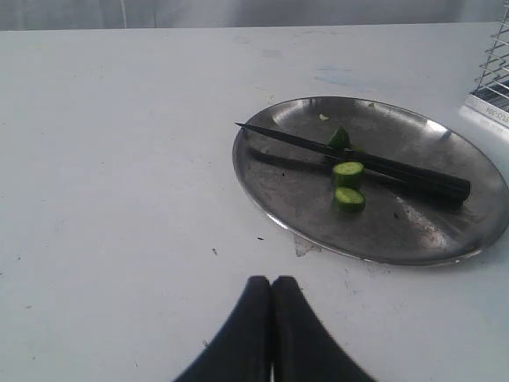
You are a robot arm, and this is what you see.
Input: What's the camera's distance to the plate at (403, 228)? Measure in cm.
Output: 37.8 centimeters
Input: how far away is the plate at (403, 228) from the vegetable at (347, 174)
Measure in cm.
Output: 6.9 centimeters
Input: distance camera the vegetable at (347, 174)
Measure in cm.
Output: 39.9 centimeters
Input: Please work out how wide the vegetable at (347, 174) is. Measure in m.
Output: 0.027 meters
